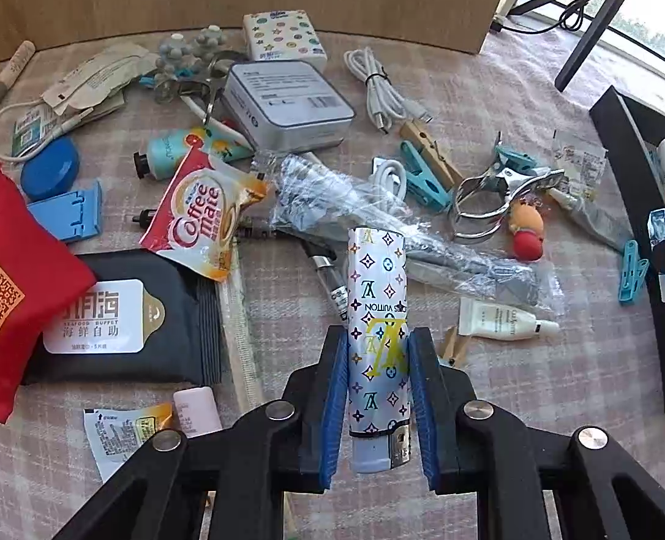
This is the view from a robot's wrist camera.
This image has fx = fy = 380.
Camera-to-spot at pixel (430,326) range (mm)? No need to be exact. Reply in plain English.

The distance between the lens and the spot at pixel (430,326) is 211 mm.

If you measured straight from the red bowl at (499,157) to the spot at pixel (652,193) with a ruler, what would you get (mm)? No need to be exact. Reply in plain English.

I can't spot any red bowl.

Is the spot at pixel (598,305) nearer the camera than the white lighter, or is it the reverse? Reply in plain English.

Between the spot at pixel (598,305) and the white lighter, the one that comes first in depth is the white lighter.

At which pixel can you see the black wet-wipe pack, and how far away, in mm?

(130,320), 176 mm

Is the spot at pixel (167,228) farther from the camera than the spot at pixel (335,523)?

yes

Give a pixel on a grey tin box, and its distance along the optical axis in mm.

(289,106), 204 mm

